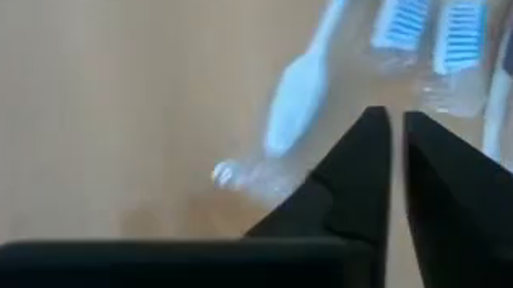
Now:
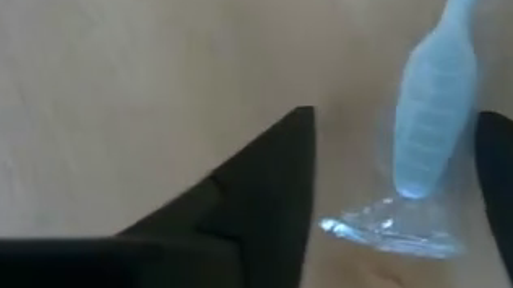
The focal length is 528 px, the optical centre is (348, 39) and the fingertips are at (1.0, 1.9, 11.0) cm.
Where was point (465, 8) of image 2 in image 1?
[324, 45]
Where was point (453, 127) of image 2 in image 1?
[303, 115]
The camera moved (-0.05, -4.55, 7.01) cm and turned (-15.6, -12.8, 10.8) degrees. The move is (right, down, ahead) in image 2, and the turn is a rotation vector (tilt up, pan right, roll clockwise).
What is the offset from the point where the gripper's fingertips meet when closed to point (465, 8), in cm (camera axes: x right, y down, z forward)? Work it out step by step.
Match in image 1: (324, 45)
Lens distortion: small
With the camera's turn undone = (324, 45) rotated by (15.6, 12.8, -10.8) degrees = (432, -110)
Shift in y = -110 - 8 = -118 px
Pixels from centre = -110 - 39 = -149 px
Depth = (focal length * move down - pixels from centre * move ahead) / shift = (528 * (-4.55) - (-149) * 7.01) / (-118) = (-2402.4 - (-1044.49)) / (-118) = -1357.91 / (-118) = 11.5 cm
Right of the camera = (x - centre x) * depth / focal length = (465 - 348) * 11.5 / 528 = 2.5 cm
Down from the camera = (y - centre y) * depth / focal length = (8 - 39) * 11.5 / 528 = -0.7 cm
Offset = (right, down, depth) - fingertips = (2.5, -0.7, 11.5) - (1.0, 1.9, 11.0) = (1.5, -2.6, 0.5) cm
Is that point where the fingertips would close? no
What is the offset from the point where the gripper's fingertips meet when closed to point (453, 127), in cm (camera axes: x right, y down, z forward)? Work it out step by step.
Match in image 1: (303, 115)
Lens distortion: small
With the camera's turn undone = (303, 115) rotated by (15.6, 12.8, -10.8) degrees = (423, -34)
Shift in y = -34 - 127 = -161 px
Pixels from centre = -34 - 39 = -73 px
Depth = (focal length * move down - pixels from centre * move ahead) / shift = (528 * (-4.55) - (-73) * 7.01) / (-161) = (-2402.4 - (-511.73)) / (-161) = -1890.67 / (-161) = 11.7 cm
Right of the camera = (x - centre x) * depth / focal length = (453 - 348) * 11.7 / 528 = 2.3 cm
Down from the camera = (y - centre y) * depth / focal length = (127 - 39) * 11.7 / 528 = 1.9 cm
Offset = (right, down, depth) - fingertips = (2.3, 1.9, 11.7) - (1.0, 1.9, 11.0) = (1.3, 0.0, 0.7) cm
Is that point where the fingertips would close? maybe
